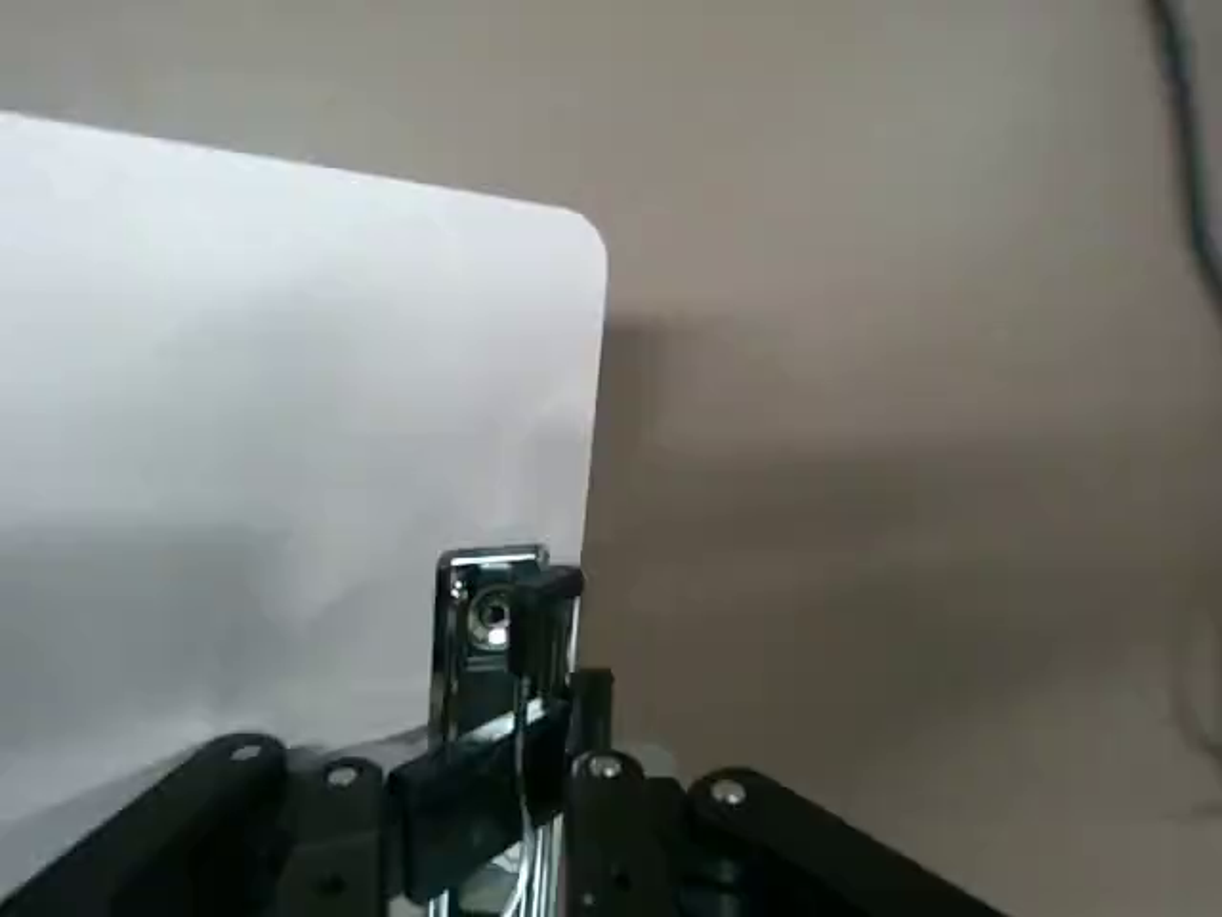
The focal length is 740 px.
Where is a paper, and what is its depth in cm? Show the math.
Position in the image: (294, 381)
Edges: (302, 167), (302, 742)
Span in pixels = 742 - 167 = 575 px
Real span ≈ 9.1 cm
Depth = focal length × real span / span in pixels = 740 × 9.1 / 575 = 11.7 cm
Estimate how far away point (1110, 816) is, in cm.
28.5
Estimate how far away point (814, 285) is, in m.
0.24
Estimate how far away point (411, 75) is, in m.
0.22
